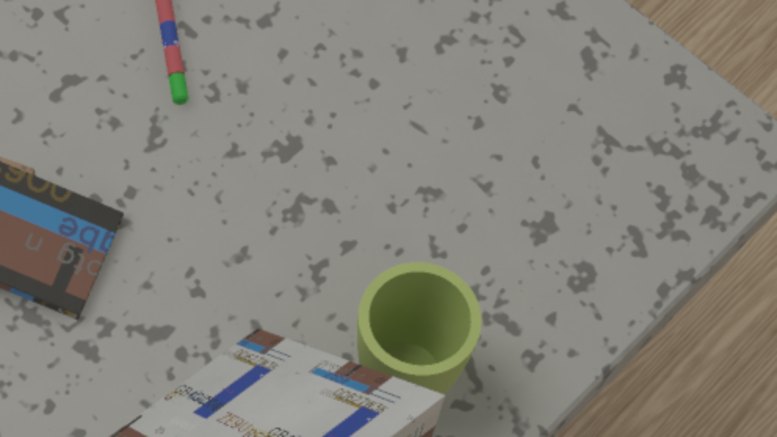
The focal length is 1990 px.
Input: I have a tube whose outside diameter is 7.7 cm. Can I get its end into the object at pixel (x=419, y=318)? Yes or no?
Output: no
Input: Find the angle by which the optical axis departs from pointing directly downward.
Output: ~27°
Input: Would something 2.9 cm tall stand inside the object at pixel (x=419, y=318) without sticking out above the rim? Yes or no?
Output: yes
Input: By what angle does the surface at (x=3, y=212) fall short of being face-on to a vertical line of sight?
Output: ~9°
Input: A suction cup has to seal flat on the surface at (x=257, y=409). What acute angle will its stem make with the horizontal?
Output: ~39°
